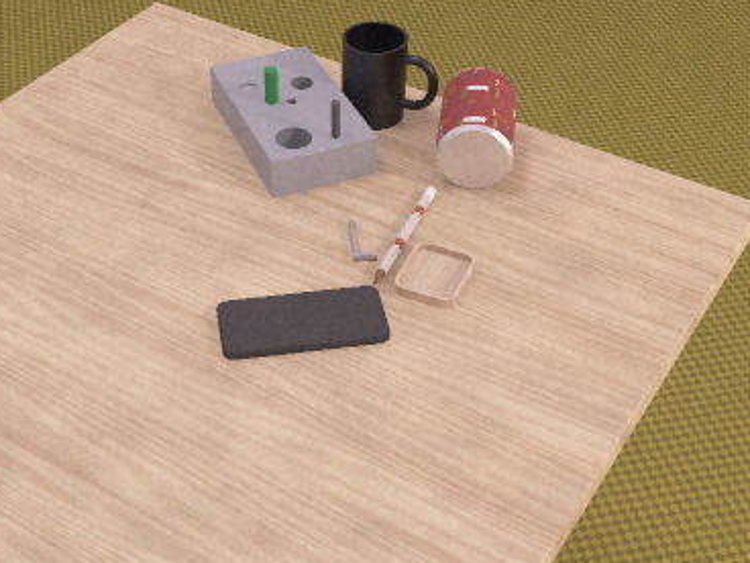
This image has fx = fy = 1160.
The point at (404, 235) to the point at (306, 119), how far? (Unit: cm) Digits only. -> 17
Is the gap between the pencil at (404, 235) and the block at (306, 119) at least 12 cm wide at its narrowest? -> no
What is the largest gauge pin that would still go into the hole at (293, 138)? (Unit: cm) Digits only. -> 4
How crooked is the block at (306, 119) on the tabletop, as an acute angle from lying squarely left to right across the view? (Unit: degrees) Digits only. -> 66
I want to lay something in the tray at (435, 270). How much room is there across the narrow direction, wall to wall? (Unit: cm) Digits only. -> 5
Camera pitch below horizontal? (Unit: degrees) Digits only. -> 41
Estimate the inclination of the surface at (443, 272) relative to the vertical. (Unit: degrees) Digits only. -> 90
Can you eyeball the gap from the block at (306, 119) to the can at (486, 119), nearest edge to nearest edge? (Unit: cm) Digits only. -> 6
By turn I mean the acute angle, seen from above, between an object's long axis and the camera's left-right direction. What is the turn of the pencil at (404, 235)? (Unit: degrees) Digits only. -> 68
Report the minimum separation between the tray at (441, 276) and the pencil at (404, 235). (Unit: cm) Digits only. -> 1
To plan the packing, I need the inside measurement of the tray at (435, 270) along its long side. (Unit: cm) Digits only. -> 6
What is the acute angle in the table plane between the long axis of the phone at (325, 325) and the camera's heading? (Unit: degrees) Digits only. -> 77
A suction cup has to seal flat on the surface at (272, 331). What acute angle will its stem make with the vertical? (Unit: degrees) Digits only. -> 0
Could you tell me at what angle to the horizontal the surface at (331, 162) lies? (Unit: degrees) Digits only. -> 90
